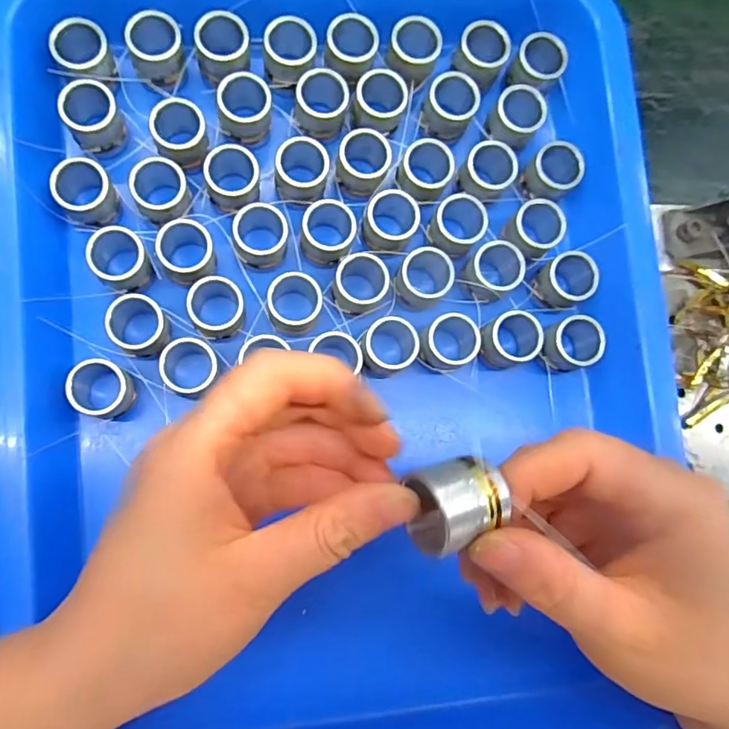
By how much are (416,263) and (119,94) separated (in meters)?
0.166

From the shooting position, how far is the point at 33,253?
23.0 cm

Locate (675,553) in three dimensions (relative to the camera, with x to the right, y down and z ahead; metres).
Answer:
(0.088, 0.055, 0.155)

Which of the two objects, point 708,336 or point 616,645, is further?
point 708,336

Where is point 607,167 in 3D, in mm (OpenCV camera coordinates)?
(118, -94, 283)

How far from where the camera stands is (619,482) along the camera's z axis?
15.5cm

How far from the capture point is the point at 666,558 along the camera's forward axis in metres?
0.156

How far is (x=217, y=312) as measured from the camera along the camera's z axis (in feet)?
0.858

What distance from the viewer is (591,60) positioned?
0.289 meters

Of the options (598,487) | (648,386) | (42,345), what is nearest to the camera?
(598,487)

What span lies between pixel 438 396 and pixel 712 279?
0.545 feet

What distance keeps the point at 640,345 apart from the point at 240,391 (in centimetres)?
19.9

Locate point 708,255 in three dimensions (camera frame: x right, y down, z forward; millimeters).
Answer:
(185, -57, 314)

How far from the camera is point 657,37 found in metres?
0.352

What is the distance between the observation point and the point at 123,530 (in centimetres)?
13.7

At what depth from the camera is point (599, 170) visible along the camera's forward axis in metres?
0.287

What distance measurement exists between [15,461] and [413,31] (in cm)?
26.7

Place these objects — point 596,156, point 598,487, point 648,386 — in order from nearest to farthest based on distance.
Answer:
point 598,487, point 648,386, point 596,156

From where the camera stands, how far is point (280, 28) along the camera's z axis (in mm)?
270

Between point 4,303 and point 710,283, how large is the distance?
13.58 inches

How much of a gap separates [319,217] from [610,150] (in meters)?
0.145

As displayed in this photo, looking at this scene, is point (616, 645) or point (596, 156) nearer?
point (616, 645)

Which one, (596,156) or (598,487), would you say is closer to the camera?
(598,487)
